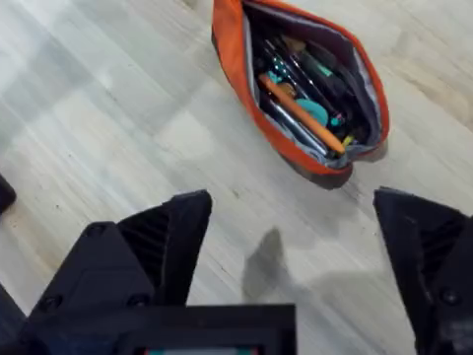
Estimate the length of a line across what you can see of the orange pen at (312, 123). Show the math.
True size ≈ 11.3 cm
Opposite edges: (259, 76), (344, 152)
Size in pixels = √((344 − 259)² + (152 − 76)²) = 114 px
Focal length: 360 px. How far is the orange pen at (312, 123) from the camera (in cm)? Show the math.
Depth = focal length × true size / size in pixels = 360 × 11.3 / 114 = 35.7 cm
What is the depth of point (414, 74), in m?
0.385
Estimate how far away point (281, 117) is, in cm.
34.9
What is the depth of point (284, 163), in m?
0.379
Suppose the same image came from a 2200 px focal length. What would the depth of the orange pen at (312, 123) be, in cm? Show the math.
Depth = focal length × true size / size in pixels = 2200 × 11.3 / 114 = 218.1 cm
